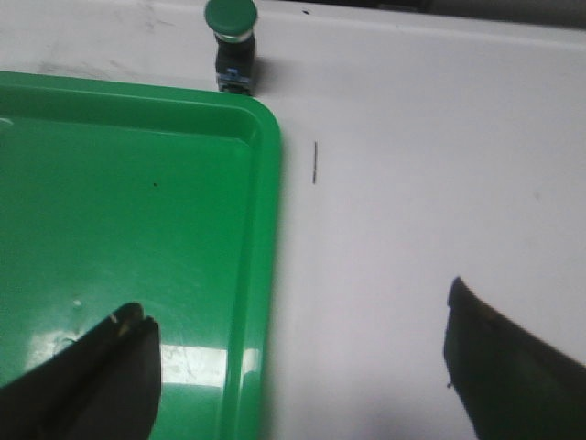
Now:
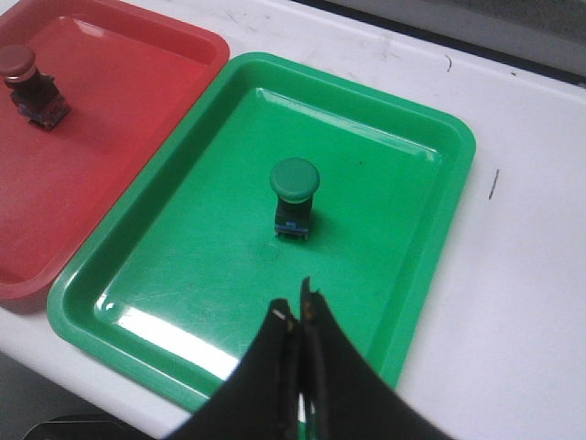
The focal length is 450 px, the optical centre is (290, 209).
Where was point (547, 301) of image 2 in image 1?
[395, 282]
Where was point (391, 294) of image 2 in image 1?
[232, 344]
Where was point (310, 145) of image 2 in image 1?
[86, 180]
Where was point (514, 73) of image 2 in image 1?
[306, 11]
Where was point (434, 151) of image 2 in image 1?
[240, 142]
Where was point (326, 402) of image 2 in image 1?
on the gripper
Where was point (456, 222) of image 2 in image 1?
[284, 223]
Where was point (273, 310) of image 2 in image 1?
on the gripper
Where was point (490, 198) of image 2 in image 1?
[314, 182]
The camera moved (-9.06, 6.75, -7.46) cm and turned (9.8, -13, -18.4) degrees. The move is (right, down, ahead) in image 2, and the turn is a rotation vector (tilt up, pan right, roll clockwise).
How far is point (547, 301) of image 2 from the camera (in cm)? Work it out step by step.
Same point in image 1: (395, 282)
Lens distortion: small
Corrected for the turn = (395, 282) rotated by (-9.8, 13, 18.4) degrees = (471, 424)
Disparity in y = 424 - 301 = 123 px
Pixels from centre = 424 - 209 = 215 px
Depth = (focal length × move down - pixels from centre × move ahead) / disparity = (450 × 6.75 - 215 × (-7.46)) / 123 = (3037.5 - (-1603.9)) / 123 = 4641.4 / 123 = 37.7 cm
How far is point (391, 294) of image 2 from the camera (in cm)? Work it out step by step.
Same point in image 1: (232, 344)
Lens distortion: small
Corrected for the turn = (232, 344) rotated by (-9.8, 13, 18.4) degrees = (278, 419)
Disparity in y = 419 - 294 = 125 px
Pixels from centre = 419 - 209 = 210 px
Depth = (focal length × move down - pixels from centre × move ahead) / disparity = (450 × 6.75 - 210 × (-7.46)) / 125 = (3037.5 - (-1566.6)) / 125 = 4604.1 / 125 = 36.8 cm
